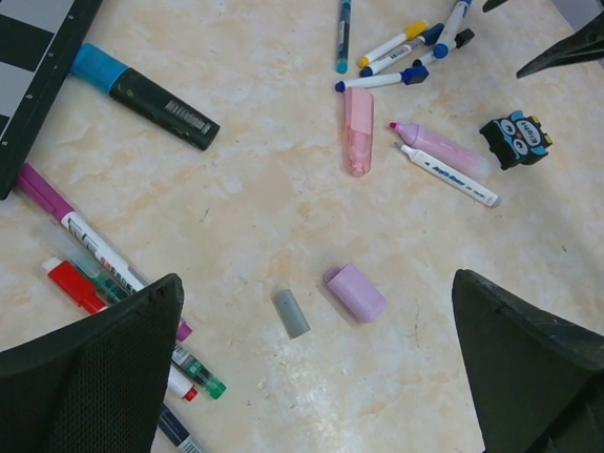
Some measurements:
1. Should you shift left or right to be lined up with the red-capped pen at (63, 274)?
left
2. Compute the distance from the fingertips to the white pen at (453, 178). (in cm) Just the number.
28.3
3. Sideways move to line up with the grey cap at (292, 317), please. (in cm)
1.8 to the left
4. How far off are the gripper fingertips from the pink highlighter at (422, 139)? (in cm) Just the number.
28.2
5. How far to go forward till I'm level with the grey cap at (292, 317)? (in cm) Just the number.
6.1
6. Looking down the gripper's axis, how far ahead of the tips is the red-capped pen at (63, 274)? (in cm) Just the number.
5.6
